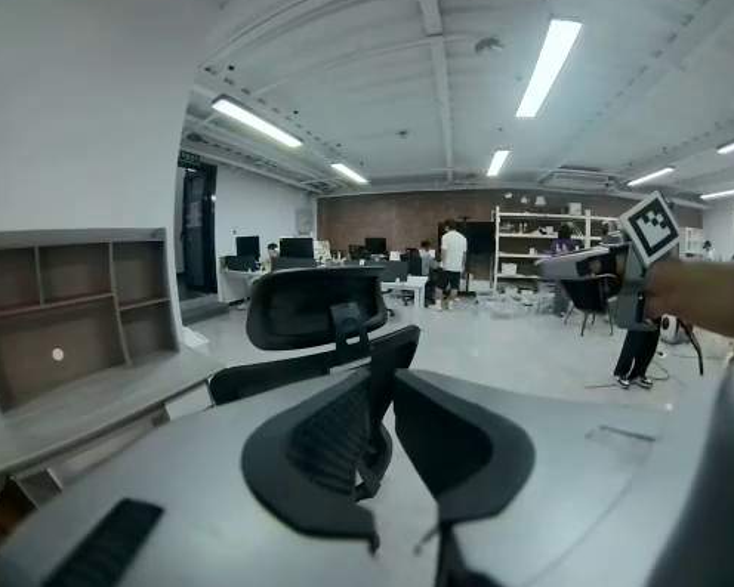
**Question:** The chair at column 315, row 308 is how far from the camera? No need to be exact.
**Answer:** about 48 cm

**Question:** The spot at column 187, row 114 is how far from the camera? No need to be exact.
**Answer:** about 171 cm

**Question:** The spot at column 218, row 346 is how far from the camera? No need to be exact.
**Answer:** about 258 cm

**Question:** The spot at column 219, row 191 is how far from the camera? No need to be exact.
**Answer:** about 363 cm

